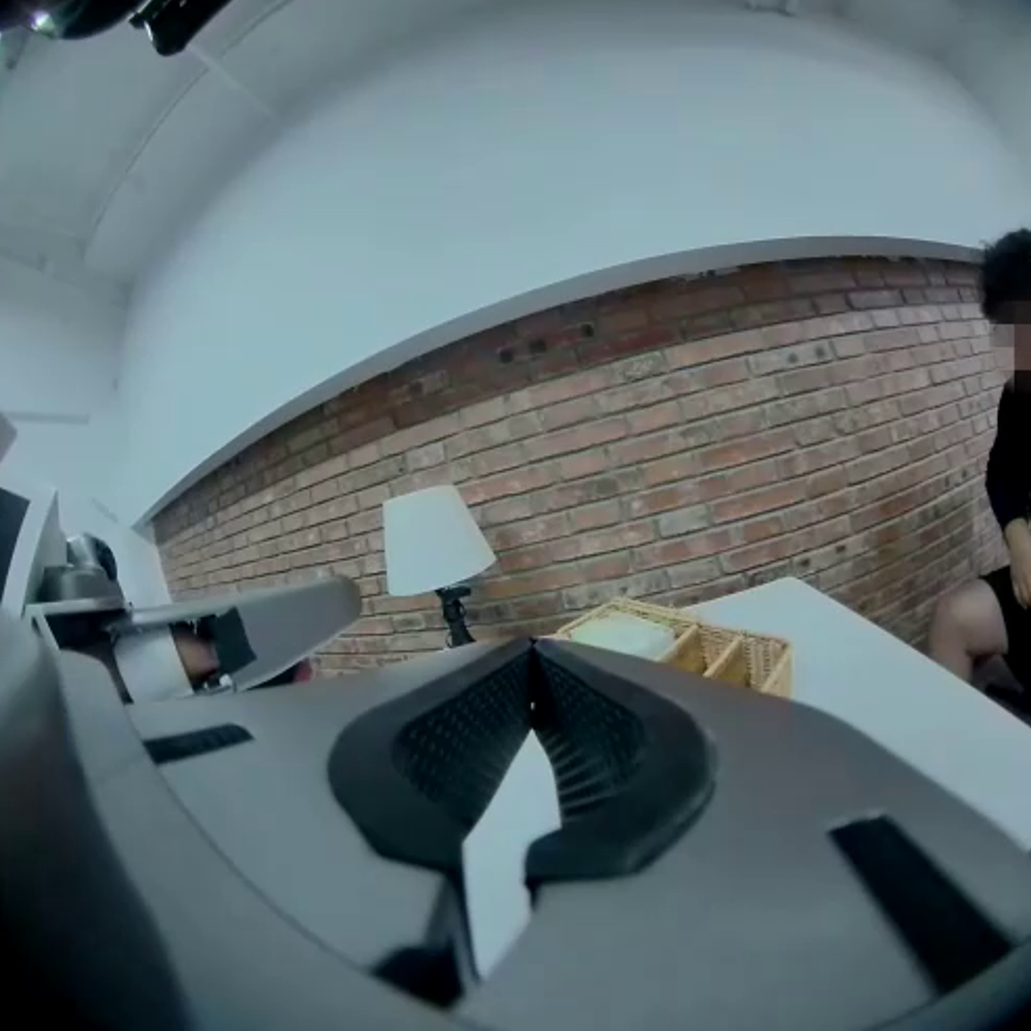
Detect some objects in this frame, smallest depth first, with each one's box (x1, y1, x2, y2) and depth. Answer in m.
- wicker basket: [552, 598, 793, 696], 0.295 m
- white table lamp: [383, 485, 496, 646], 0.520 m

